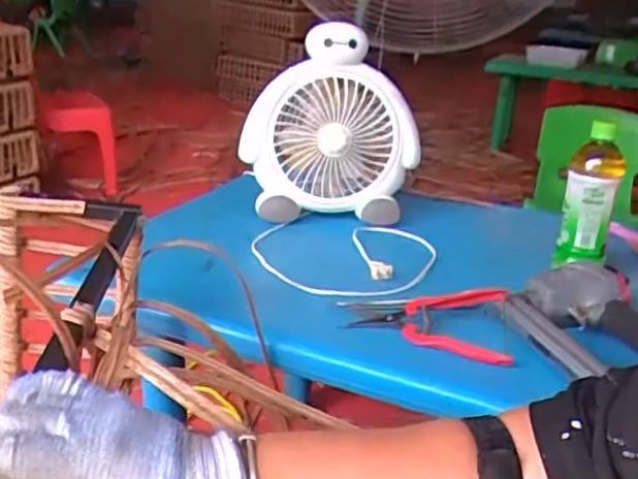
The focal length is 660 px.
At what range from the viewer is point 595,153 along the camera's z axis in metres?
0.82

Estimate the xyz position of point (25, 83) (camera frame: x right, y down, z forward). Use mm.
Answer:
(-864, -460, 1938)

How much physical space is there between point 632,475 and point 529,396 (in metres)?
0.34

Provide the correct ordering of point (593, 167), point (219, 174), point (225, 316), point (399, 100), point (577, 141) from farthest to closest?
point (219, 174) > point (577, 141) > point (399, 100) > point (593, 167) > point (225, 316)

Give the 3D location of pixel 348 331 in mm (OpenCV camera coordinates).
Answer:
(32, 100, 711)

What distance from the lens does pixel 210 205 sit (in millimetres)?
1025

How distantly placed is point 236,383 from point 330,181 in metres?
0.62

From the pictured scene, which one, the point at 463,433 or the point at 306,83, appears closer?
the point at 463,433

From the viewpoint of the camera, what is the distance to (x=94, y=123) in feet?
7.57

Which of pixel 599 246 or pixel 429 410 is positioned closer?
pixel 429 410

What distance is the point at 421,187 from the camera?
289.3 cm

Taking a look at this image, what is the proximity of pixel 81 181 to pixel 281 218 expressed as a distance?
5.696ft

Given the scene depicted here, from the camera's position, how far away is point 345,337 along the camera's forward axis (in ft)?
2.30

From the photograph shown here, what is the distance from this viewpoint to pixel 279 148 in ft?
3.19

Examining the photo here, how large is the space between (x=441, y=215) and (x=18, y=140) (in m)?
1.45

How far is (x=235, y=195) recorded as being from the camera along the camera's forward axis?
1021mm

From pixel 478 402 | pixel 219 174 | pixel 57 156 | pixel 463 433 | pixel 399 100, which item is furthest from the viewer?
pixel 219 174

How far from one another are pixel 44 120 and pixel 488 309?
192.8 centimetres

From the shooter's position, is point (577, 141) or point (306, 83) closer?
point (306, 83)

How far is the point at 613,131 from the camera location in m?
0.79

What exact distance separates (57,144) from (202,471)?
233.1cm

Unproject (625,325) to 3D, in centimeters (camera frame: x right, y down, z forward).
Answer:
(32.1, 9.0, 69.1)

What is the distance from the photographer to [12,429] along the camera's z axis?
0.998 feet
